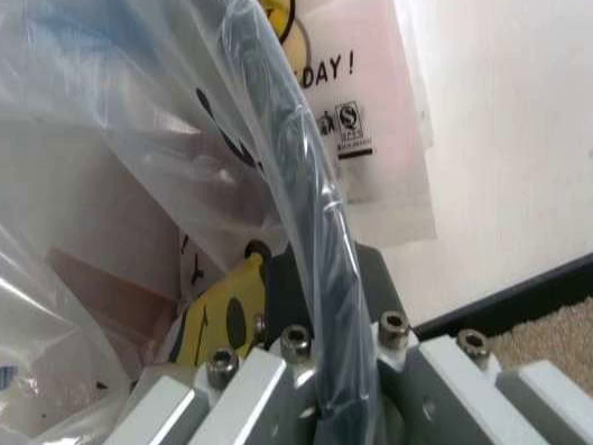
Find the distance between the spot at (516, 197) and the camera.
~43 cm
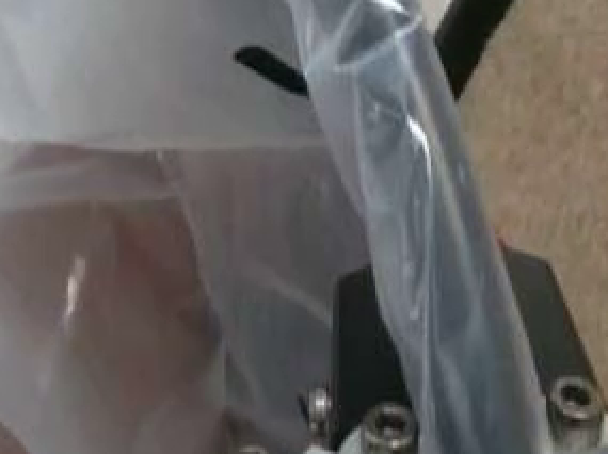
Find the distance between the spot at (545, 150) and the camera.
~49 cm
